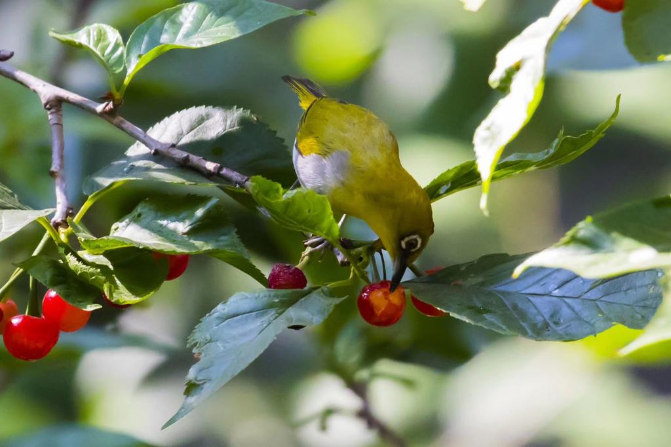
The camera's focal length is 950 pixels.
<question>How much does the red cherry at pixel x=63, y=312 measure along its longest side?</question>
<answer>around 1.3 centimetres</answer>
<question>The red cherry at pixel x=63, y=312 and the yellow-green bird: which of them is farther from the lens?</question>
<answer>I think the yellow-green bird.</answer>
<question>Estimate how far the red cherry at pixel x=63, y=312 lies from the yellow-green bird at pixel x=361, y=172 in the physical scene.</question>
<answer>roughly 10.6 centimetres</answer>
